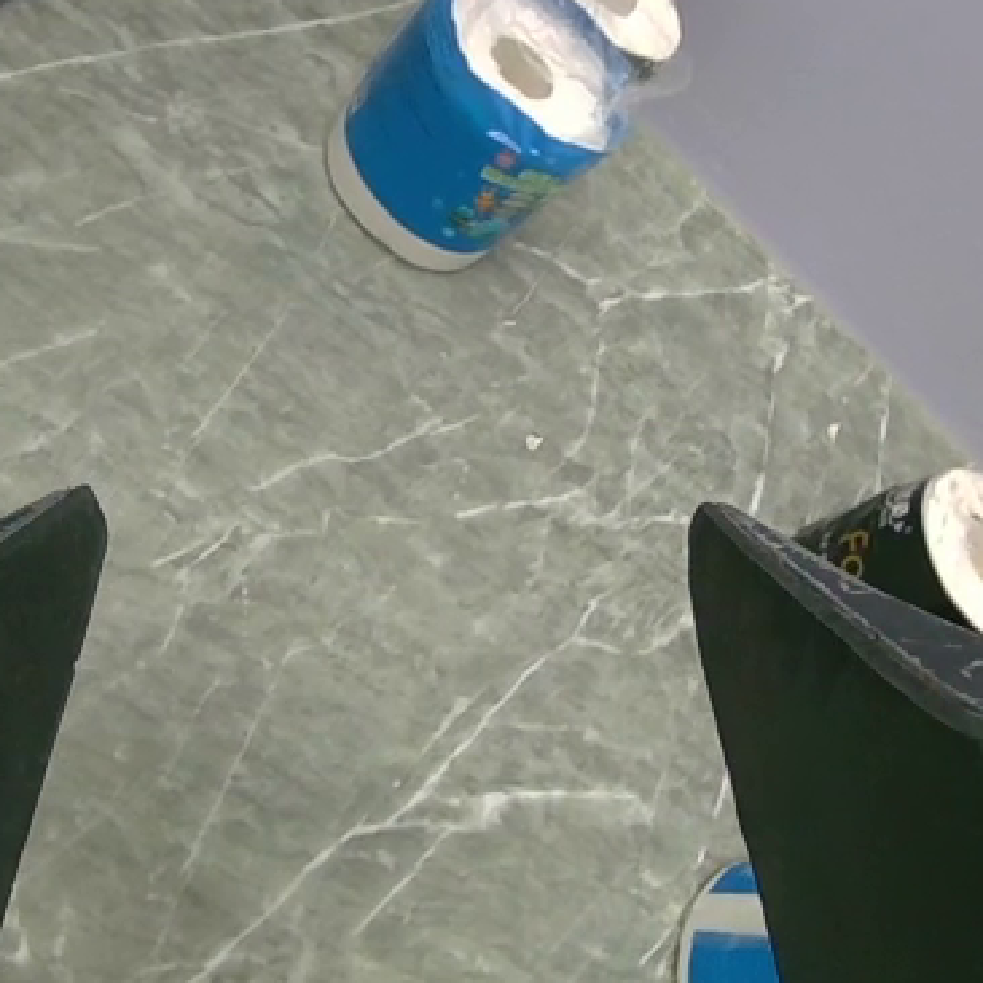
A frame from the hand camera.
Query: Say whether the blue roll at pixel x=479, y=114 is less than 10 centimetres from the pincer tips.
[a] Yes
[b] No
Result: [b] No
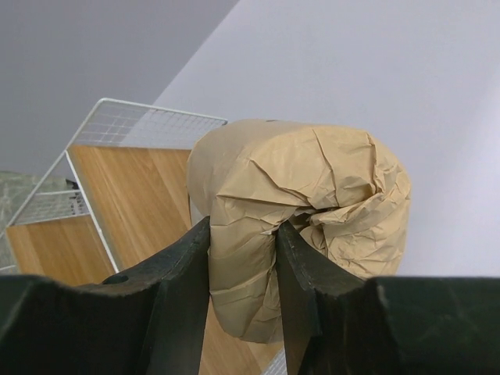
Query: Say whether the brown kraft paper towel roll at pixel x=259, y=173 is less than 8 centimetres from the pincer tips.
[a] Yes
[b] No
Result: [a] Yes
